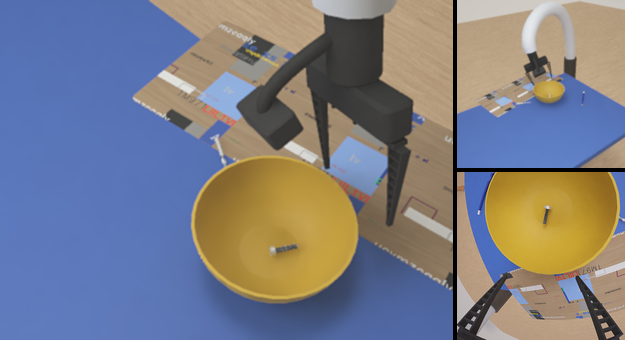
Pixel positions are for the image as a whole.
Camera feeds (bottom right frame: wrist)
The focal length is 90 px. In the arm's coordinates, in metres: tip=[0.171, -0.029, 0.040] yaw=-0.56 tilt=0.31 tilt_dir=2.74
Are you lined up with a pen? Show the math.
Pen: pixel (485, 192)
Spot straight below the gripper: (550, 261)
Gap right in the image ≈ -0.164 m
Gap up in the image ≈ 0.158 m
Image right, in the arm's axes = (cos(yaw), sin(yaw)) = (cos(-0.56), sin(-0.56)) = (0.847, -0.531)
Image up, in the arm's axes = (-sin(yaw), cos(yaw)) = (0.531, 0.847)
Move = gap right · image right + gap up · image up = -0.164 · (0.847, -0.531) + 0.158 · (0.531, 0.847) = (-0.055, 0.221) m
Goal = tip + move = (0.171, -0.029) + (-0.055, 0.221) = (0.116, 0.192) m
Length of the move = √((-0.055)² + 0.221²) = 0.228 m
Lined up (within 0.02 m)? 0.228 ≥ 0.02, so no
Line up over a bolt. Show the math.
Bolt: pixel (546, 213)
Spot straight below the gripper: (550, 261)
Gap right in the image ≈ -0.004 m
Gap up in the image ≈ 0.088 m
Image right, in the arm's axes = (cos(yaw), sin(yaw)) = (cos(-0.56), sin(-0.56)) = (0.847, -0.531)
Image up, in the arm's axes = (-sin(yaw), cos(yaw)) = (0.531, 0.847)
Move = gap right · image right + gap up · image up = -0.004 · (0.847, -0.531) + 0.088 · (0.531, 0.847) = (0.043, 0.077) m
Goal = tip + move = (0.171, -0.029) + (0.043, 0.077) = (0.214, 0.048) m
Length of the move = √(0.043² + 0.077²) = 0.088 m
Lined up already (within 0.02 m)? 0.088 ≥ 0.02, so no
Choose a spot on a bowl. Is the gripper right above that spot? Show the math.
Bowl: pixel (567, 222)
Spot straight below the gripper: (550, 261)
Gap right in the image ≈ 0.027 m
Gap up in the image ≈ 0.075 m
Image right, in the arm's axes = (cos(yaw), sin(yaw)) = (cos(-0.56), sin(-0.56)) = (0.847, -0.531)
Image up, in the arm's axes = (-sin(yaw), cos(yaw)) = (0.531, 0.847)
Move = gap right · image right + gap up · image up = 0.027 · (0.847, -0.531) + 0.075 · (0.531, 0.847) = (0.063, 0.049) m
Goal = tip + move = (0.171, -0.029) + (0.063, 0.049) = (0.234, 0.020) m
Length of the move = √(0.063² + 0.049²) = 0.080 m
Lined up (within 0.02 m)? 0.080 ≥ 0.02, so no
